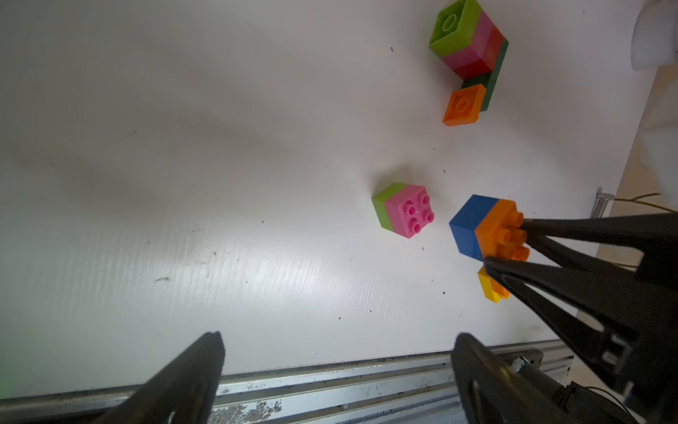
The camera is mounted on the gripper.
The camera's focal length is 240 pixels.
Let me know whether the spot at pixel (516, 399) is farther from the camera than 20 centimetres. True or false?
false
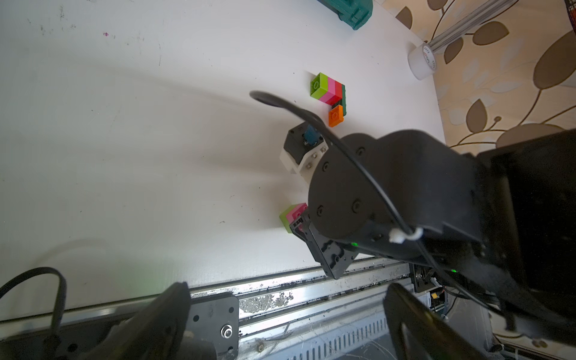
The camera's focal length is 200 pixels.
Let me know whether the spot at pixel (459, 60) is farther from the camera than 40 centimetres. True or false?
true
